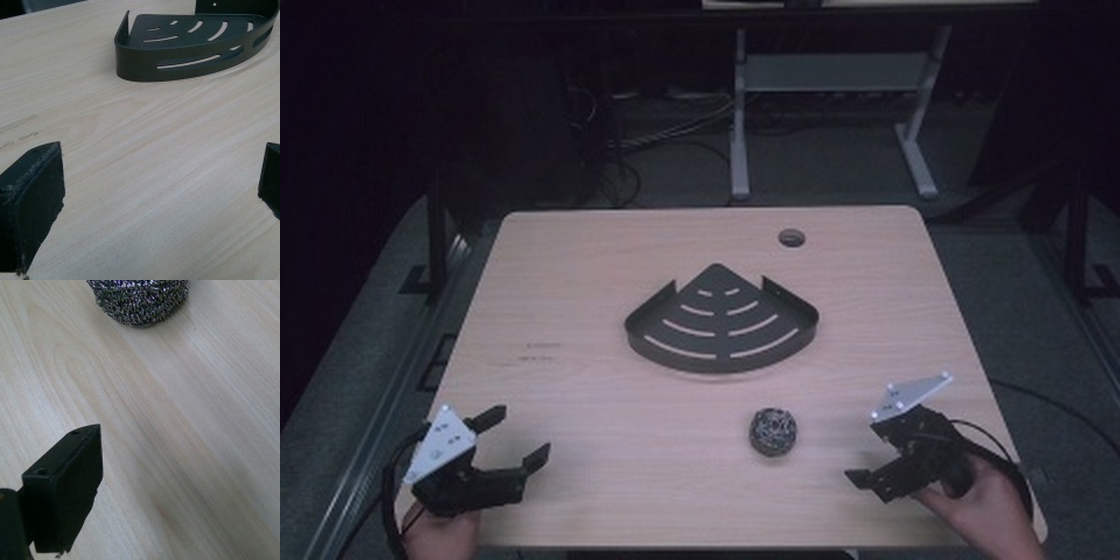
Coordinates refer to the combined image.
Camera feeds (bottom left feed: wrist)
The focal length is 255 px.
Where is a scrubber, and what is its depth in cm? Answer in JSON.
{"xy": [139, 298], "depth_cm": 13.0}
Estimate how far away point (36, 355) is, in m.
0.16
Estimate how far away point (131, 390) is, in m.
0.15
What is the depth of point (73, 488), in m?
0.07
